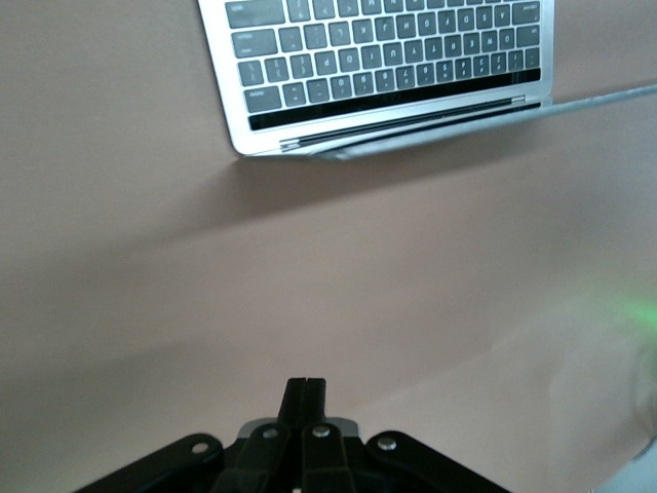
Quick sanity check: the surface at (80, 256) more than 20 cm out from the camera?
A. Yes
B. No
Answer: A. Yes
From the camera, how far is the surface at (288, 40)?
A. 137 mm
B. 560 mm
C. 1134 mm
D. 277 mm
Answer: D. 277 mm
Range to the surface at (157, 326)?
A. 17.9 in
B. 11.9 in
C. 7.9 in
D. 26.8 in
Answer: B. 11.9 in
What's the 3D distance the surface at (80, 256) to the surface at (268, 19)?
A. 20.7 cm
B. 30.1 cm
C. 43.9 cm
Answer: A. 20.7 cm
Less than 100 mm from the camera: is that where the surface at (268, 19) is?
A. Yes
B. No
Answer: B. No
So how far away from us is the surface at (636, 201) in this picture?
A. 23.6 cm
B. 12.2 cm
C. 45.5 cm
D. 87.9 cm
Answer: C. 45.5 cm
